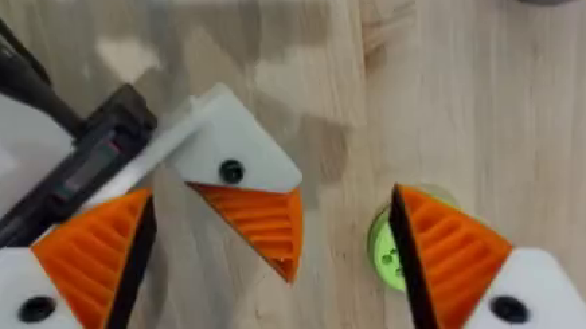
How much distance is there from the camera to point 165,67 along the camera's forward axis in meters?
0.364

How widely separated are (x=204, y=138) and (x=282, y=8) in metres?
0.202

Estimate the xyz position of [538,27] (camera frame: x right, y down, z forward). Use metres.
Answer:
(0.198, -0.111, 0.416)

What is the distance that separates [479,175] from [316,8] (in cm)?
20.4

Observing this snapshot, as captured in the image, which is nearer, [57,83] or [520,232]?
[57,83]

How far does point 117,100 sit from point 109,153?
24mm

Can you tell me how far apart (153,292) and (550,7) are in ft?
1.317

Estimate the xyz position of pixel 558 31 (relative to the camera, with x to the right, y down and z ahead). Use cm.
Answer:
(21.6, -10.9, 42.1)

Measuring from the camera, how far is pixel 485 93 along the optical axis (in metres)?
0.423

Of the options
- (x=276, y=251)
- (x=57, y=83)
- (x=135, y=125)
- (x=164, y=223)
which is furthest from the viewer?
(x=164, y=223)

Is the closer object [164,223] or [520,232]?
[164,223]

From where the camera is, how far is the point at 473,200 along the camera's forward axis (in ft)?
1.474

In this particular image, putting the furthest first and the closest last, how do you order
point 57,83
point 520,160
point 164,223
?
point 520,160, point 164,223, point 57,83

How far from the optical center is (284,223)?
9.02 inches

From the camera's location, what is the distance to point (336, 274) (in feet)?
1.448

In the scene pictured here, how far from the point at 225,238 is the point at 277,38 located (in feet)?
0.552

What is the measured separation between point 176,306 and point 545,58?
375mm

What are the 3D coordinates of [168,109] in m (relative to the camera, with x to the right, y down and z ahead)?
(-0.096, -0.042, 0.372)

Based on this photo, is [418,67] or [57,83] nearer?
[57,83]

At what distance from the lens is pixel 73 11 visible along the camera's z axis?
1.117 ft

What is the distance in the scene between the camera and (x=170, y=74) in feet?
1.199

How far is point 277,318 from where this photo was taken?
442mm

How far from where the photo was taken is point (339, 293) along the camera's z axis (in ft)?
1.467
